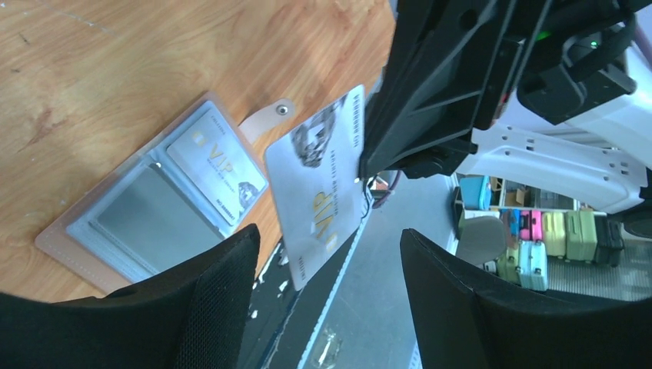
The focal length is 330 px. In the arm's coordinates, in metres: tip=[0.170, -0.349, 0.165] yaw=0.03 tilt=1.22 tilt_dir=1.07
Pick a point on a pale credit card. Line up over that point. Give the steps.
Pale credit card: pixel (216, 171)
Spot straight below the gripper: (322, 228)
Offset right in the image: about 0.041 m, after correcting for the viewing angle (in raw pixels, the point is left of the landing spot)
Offset up in the image: about 0.040 m
Image right, in the arm's axes = (cos(yaw), sin(yaw)) = (cos(0.03), sin(0.03)) = (1.000, 0.030)
Image up, in the arm's axes = (-sin(yaw), cos(yaw)) = (-0.030, 1.000)
Move = offset right * image right + offset up * image up = 0.041 * (1.000, 0.030) + 0.040 * (-0.030, 1.000) = (0.040, 0.041) m
Goal = tip + move = (0.170, -0.349) + (0.040, 0.041) = (0.210, -0.308) m
Length of the move = sqrt(0.040^2 + 0.041^2) = 0.057 m
Lined up before moving (within 0.02 m)? 0.057 >= 0.02, so no
